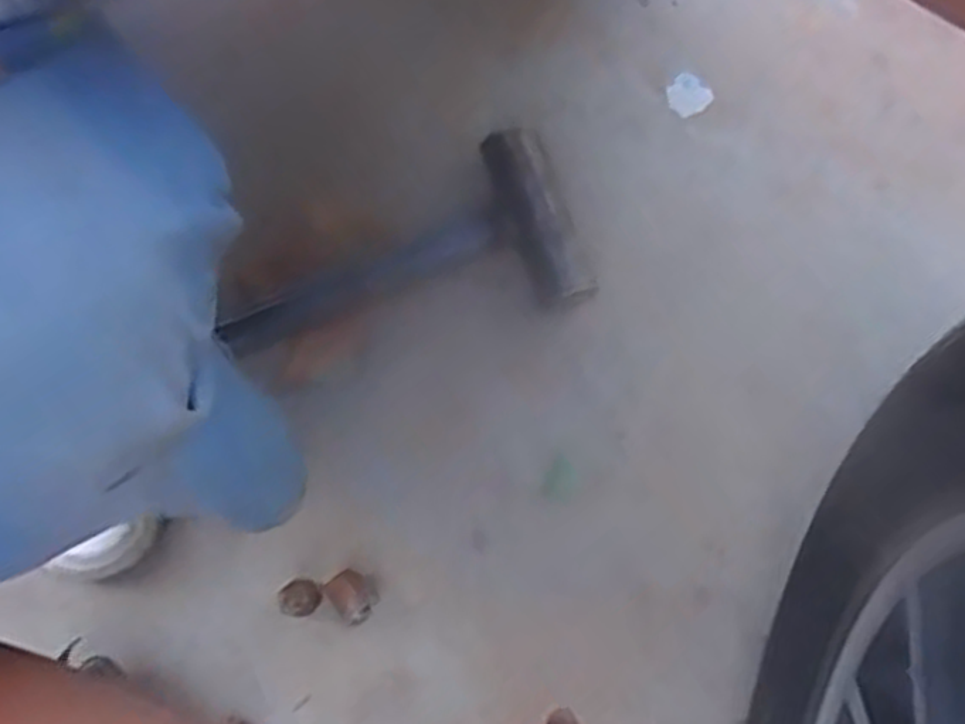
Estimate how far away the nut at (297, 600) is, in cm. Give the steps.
Edge pixels: (277, 597), (322, 597)
Physical span: about 2.7 cm
Span in the image = 322 - 277 = 45 px
Focal length: about 1000 px
Depth = focal length * physical span / span in the image = 1000 * 2.7 / 45 = 60.0 cm
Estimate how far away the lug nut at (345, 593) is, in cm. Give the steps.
Edge pixels: (335, 574), (368, 617)
Physical span: about 3.2 cm
Span in the image = sqrt((368 - 335)^2 + (617 - 574)^2) = 54 px
Depth = focal length * physical span / span in the image = 1000 * 3.2 / 54 = 59.3 cm
